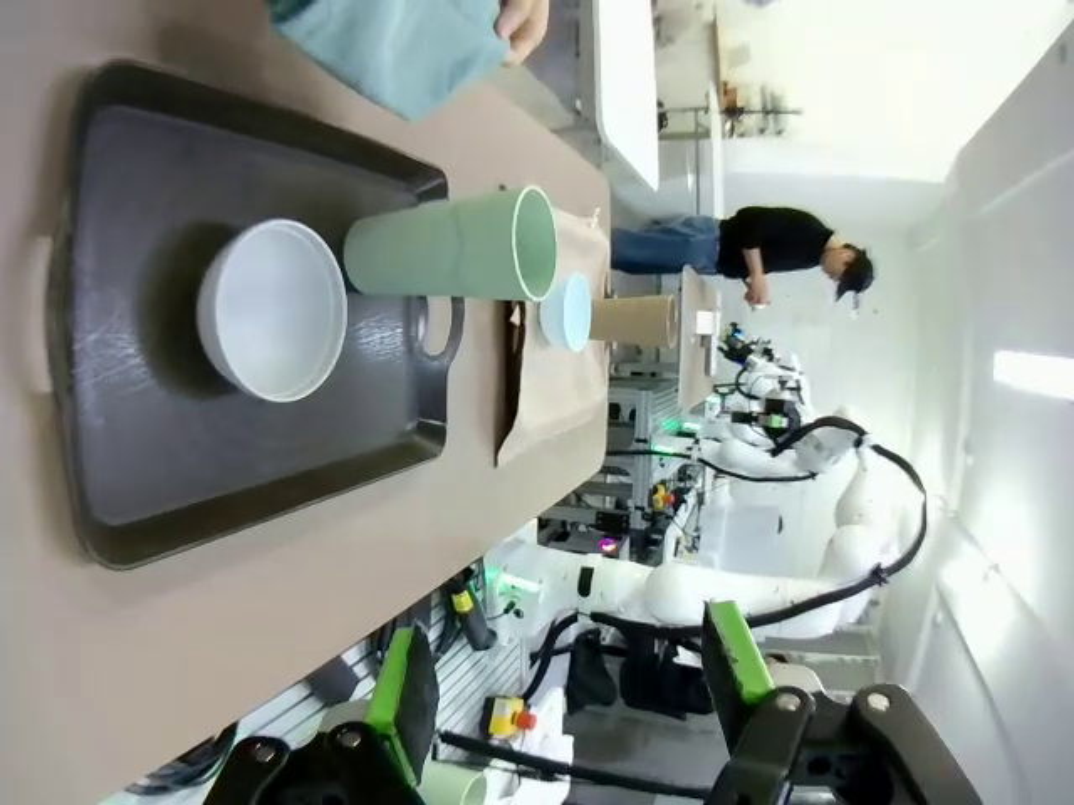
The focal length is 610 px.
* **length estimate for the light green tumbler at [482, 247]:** 187 mm.
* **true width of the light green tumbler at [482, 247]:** 79 mm.
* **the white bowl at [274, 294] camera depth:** 413 mm.
